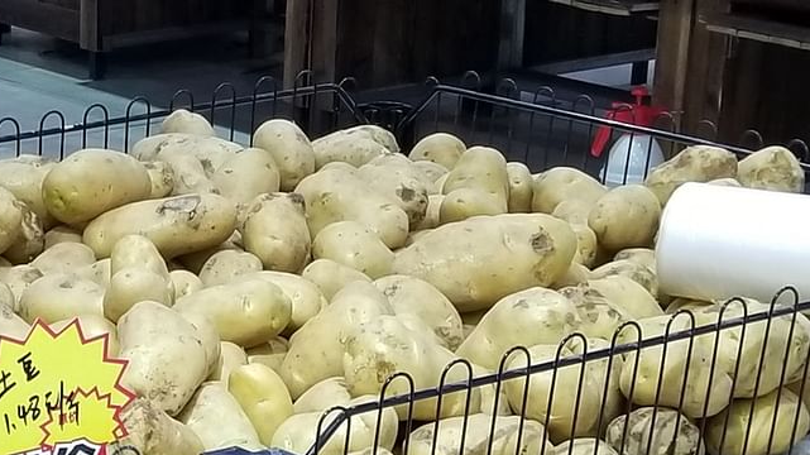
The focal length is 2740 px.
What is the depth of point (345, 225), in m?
2.388
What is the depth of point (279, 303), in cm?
219.3
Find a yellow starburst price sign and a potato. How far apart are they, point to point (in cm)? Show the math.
Yellow starburst price sign: at (44, 415), depth ~ 181.4 cm
Potato: at (490, 258), depth ~ 231.7 cm
Offset across the image ~ 38.0 cm
Depth offset = 231.7 - 181.4 = 50.3 cm
Straight-line distance = sqrt(offset across the image**2 + depth offset**2) = sqrt(38.0**2 + 50.3**2) = 63.0 cm
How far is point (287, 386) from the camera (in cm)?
217.7
